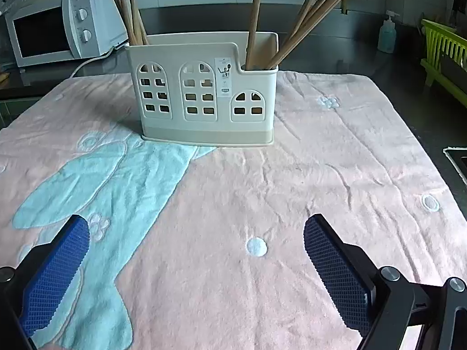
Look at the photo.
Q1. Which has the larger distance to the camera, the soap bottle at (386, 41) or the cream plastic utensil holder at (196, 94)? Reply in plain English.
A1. The farther one is the soap bottle.

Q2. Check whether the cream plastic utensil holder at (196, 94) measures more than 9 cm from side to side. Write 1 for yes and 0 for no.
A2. 1

